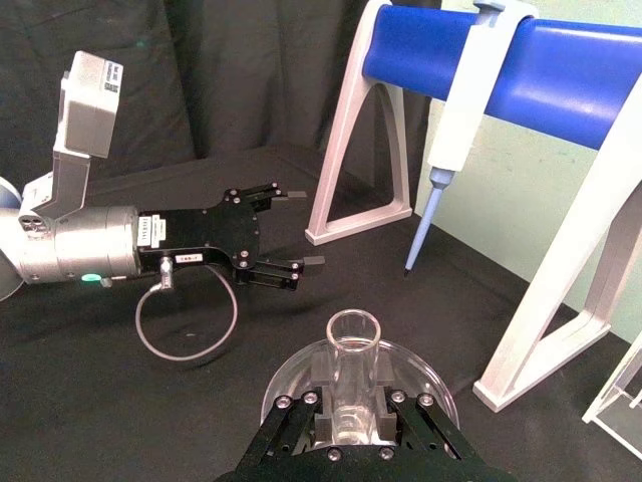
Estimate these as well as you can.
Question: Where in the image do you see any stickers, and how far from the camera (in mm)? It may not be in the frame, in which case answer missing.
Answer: 146,229, 315 millimeters

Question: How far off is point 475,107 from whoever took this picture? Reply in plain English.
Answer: Looks like 293 millimeters.

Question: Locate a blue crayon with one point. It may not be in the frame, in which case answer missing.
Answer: missing

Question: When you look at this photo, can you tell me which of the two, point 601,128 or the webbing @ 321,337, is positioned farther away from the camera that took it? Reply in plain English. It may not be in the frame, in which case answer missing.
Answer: missing

